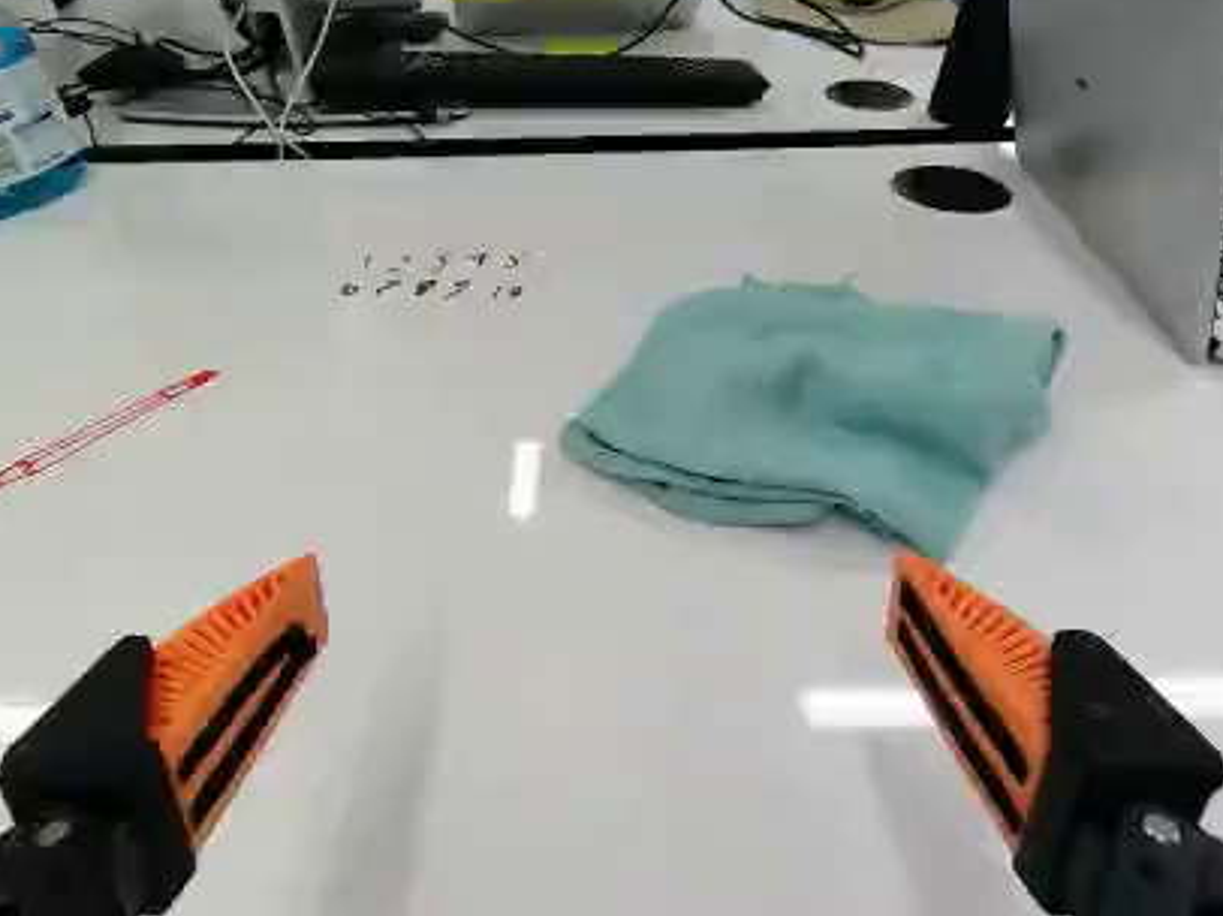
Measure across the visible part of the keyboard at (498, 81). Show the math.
Actual size: about 43.1 cm
Edges: (311, 81), (766, 81)
Size in pixels = 766 - 311 = 455 px
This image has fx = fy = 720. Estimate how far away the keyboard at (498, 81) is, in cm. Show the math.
Distance = focal length * actual size / size in pixels = 720 * 43.1 / 455 = 68.2 cm
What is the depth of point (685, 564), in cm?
28.7
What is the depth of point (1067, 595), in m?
0.274
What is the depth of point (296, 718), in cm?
23.8
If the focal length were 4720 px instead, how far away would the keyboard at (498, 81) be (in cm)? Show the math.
Distance = focal length * actual size / size in pixels = 4720 * 43.1 / 455 = 447.1 cm
